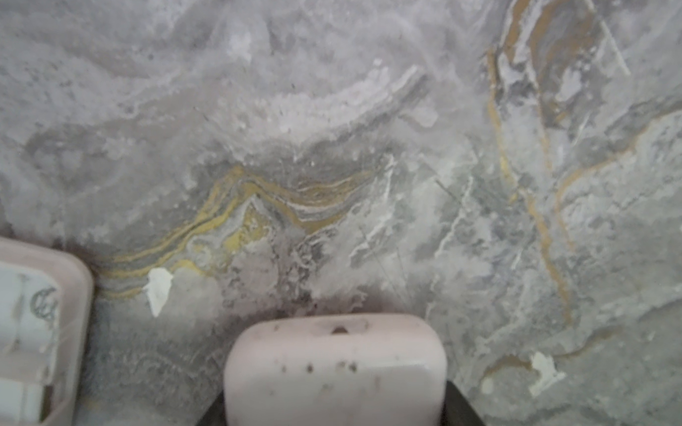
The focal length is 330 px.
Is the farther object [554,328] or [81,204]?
[554,328]

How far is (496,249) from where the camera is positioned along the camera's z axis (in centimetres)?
9.8

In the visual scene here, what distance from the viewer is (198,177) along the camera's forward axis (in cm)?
8.5

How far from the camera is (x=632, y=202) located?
0.328 ft

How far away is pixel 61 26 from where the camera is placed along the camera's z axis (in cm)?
7.6

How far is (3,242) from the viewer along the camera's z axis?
7.8cm

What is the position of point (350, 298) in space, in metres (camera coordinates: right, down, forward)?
(0.002, 0.023, 0.095)

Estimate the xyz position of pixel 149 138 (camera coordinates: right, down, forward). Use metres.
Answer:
(-0.048, -0.017, 0.082)

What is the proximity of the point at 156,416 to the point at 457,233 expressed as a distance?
0.100 m

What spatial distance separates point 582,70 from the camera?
91 mm

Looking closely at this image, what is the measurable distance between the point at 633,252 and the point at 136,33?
0.149 m

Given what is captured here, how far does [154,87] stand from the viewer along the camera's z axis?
80mm

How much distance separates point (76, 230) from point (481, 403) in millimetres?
126

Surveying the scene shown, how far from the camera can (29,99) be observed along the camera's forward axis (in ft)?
0.256

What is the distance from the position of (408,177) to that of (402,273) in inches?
1.01

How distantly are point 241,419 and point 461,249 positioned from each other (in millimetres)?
70

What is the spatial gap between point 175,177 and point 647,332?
14.9 centimetres

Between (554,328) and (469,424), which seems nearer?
(469,424)

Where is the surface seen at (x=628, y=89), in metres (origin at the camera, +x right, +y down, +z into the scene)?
(0.080, -0.032, 0.094)

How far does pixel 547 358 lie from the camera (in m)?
0.106

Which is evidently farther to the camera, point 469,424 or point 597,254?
point 597,254
